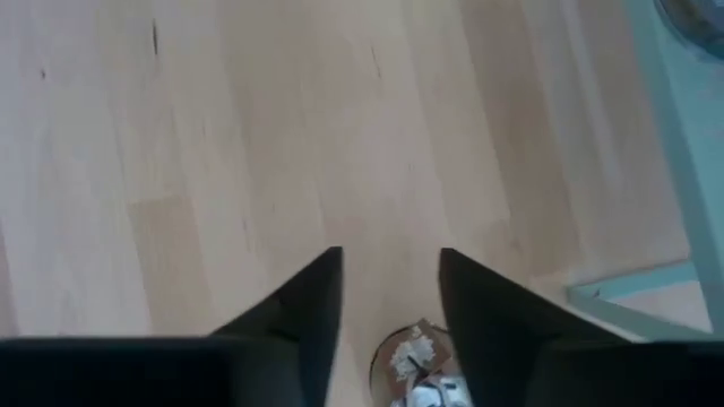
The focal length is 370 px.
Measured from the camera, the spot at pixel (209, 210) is 0.277 meters away.
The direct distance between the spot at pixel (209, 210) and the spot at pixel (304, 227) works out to 0.073 meters.
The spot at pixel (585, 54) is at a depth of 0.292 meters.
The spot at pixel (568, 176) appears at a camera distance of 0.285 meters.
